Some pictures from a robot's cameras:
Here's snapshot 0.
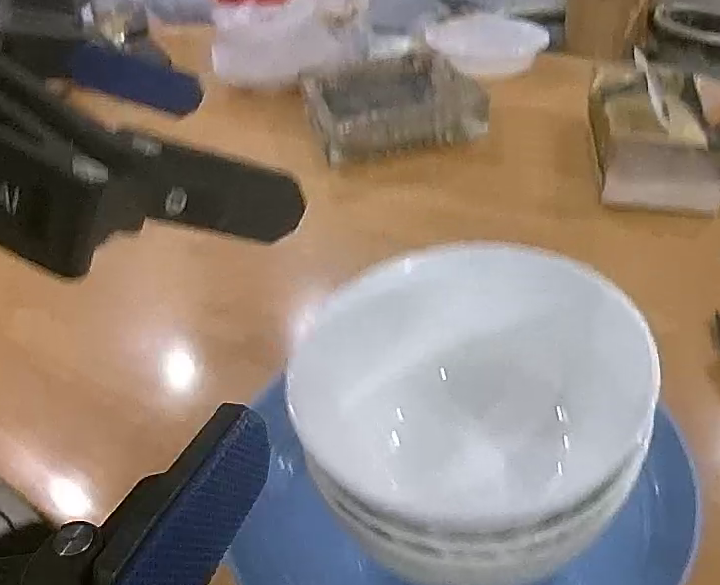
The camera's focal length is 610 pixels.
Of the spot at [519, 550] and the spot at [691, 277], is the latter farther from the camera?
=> Yes
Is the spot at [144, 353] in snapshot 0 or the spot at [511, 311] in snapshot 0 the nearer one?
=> The spot at [511, 311] in snapshot 0 is in front.
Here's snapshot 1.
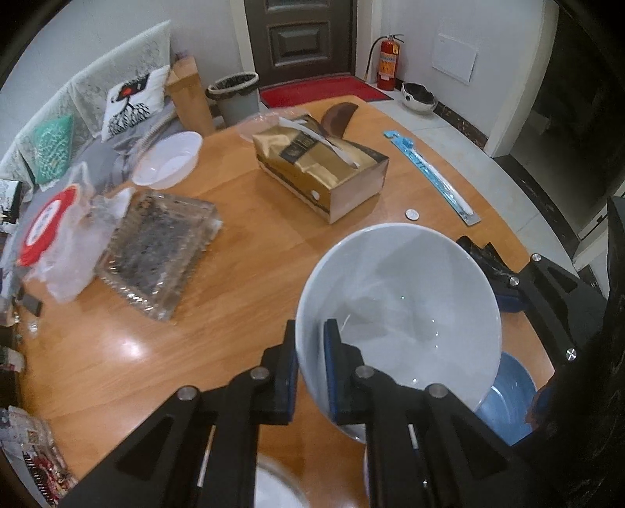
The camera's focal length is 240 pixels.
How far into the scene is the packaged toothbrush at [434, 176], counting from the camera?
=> 0.330 metres, roughly.
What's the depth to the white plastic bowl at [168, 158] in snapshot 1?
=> Depth: 0.381 metres.
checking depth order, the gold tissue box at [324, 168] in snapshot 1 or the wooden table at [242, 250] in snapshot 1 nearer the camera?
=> The gold tissue box.
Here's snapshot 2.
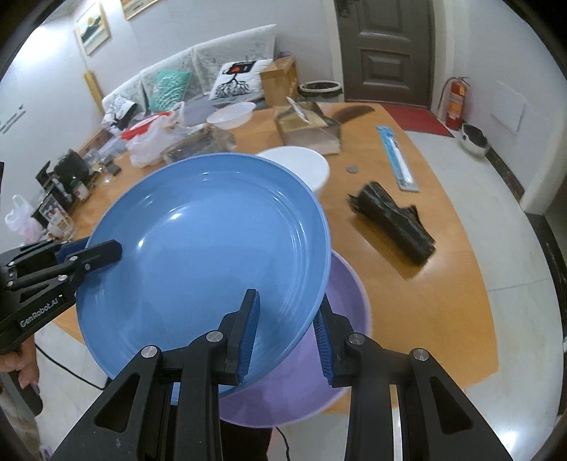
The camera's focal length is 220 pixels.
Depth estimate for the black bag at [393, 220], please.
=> It's 0.231 metres away.
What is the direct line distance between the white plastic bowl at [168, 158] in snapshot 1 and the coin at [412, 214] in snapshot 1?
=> Looks like 0.451 metres.
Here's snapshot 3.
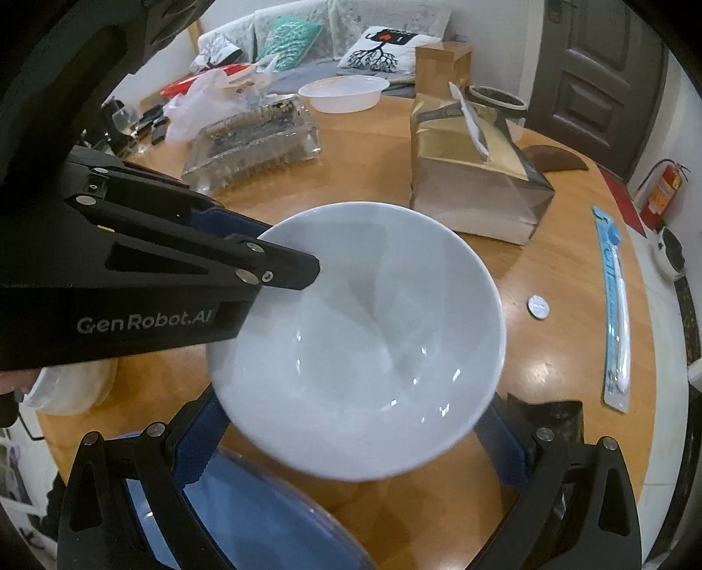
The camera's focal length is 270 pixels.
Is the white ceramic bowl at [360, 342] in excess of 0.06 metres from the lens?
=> Yes
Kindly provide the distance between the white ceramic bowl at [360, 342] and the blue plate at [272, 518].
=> 0.104 metres or so.
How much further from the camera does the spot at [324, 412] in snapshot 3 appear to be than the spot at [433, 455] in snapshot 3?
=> Roughly 0.044 metres.
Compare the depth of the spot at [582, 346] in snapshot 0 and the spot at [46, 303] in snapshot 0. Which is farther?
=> The spot at [46, 303] in snapshot 0.
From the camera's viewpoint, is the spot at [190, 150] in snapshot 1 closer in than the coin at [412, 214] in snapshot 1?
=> No
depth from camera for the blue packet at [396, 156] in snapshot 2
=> Roughly 0.346 metres.
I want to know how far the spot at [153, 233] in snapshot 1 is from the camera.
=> Somewhere near 0.293 metres.
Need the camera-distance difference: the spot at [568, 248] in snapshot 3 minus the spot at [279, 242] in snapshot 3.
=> The spot at [568, 248] in snapshot 3 is 0.055 metres farther back.
